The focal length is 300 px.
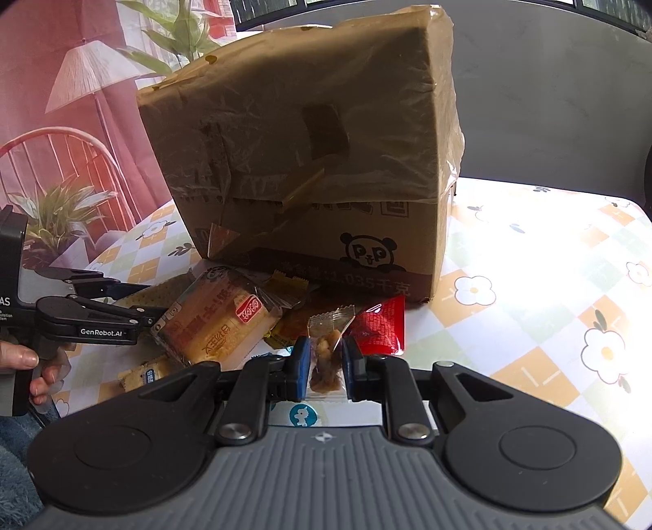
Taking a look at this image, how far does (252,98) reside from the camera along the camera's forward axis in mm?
185

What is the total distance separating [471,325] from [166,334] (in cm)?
24.7

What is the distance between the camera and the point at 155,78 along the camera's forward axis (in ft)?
1.714

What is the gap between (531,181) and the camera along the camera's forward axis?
4.110 ft

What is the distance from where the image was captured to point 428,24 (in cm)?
11.7

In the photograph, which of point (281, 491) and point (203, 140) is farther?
point (203, 140)

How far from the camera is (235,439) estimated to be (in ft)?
0.174

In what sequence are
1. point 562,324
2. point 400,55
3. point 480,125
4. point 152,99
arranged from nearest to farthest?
point 400,55 < point 562,324 < point 152,99 < point 480,125

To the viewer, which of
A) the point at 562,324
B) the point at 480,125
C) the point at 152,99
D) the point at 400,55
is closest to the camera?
the point at 400,55

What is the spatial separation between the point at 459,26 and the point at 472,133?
0.535 m

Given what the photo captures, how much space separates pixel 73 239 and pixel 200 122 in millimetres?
457

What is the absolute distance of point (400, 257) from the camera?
229 mm

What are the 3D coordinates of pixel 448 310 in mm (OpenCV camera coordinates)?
(105, 34, 240)

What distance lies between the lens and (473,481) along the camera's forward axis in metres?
0.039

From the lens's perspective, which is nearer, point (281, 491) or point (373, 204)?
point (281, 491)

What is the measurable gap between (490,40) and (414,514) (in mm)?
1541

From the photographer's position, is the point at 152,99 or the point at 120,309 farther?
the point at 152,99

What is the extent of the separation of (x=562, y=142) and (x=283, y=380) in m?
1.663

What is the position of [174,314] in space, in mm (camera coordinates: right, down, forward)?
(-126, 38, 235)

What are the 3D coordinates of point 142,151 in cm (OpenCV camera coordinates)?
(-40.5, -26.4, 55.8)

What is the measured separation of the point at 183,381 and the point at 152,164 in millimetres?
681

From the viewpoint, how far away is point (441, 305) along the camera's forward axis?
246mm

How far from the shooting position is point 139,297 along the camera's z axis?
275mm
